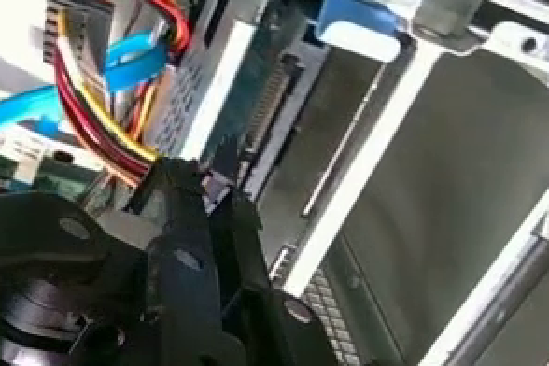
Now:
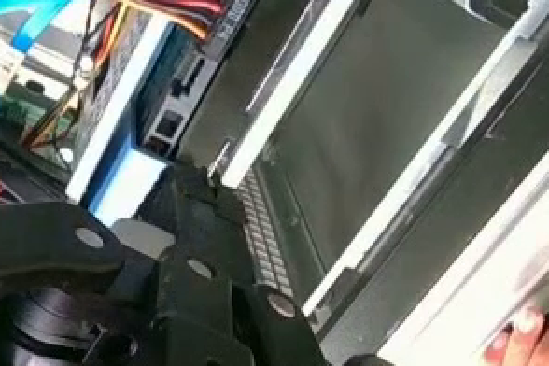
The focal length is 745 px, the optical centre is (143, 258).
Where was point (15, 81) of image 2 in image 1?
[43, 159]
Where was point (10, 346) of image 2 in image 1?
on the gripper
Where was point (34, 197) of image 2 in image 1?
hidden
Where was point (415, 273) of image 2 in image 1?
out of view
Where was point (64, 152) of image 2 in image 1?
hidden
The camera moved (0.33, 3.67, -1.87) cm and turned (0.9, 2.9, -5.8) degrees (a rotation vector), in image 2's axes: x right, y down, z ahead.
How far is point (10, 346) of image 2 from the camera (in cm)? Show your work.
Same point in image 1: it moves with the camera, so can't triangulate
Depth by eye ≈ 10.8 cm
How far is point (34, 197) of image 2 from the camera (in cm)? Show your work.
Same point in image 1: hidden, so can't triangulate
Depth by eye ≈ 29.0 cm
